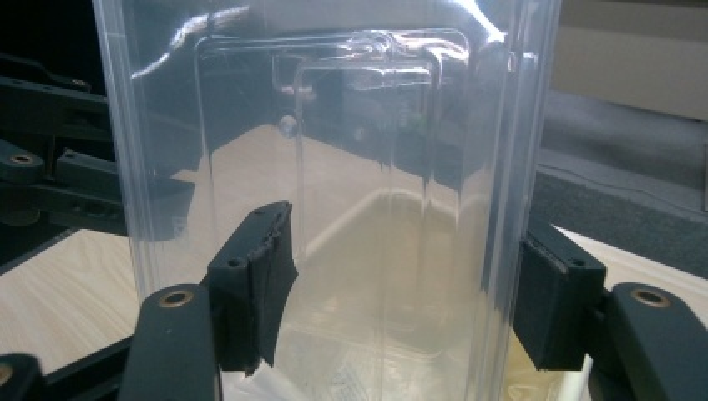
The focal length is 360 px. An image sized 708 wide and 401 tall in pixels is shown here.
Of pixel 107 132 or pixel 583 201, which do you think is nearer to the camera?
pixel 107 132

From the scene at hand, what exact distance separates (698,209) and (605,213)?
0.34m

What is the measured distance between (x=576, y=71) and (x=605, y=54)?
0.10 metres

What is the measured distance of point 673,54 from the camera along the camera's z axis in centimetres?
127.2

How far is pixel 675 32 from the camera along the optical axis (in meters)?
1.24

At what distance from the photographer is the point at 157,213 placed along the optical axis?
10.2cm

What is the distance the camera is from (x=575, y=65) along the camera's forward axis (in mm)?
1433

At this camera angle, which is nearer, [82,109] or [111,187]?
[111,187]

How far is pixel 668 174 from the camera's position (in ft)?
4.99

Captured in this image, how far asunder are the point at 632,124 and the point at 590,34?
765mm

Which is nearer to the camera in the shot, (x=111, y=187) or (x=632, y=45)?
(x=111, y=187)

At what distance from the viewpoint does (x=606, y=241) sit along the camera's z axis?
1265 millimetres

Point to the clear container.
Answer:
(351, 167)

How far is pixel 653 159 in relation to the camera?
5.280 ft

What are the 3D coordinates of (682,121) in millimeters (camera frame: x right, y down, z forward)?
(1686, -413, 1840)

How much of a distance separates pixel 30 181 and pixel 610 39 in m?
1.73

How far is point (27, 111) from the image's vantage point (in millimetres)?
151

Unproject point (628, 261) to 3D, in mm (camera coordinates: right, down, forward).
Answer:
(299, 65, 389)
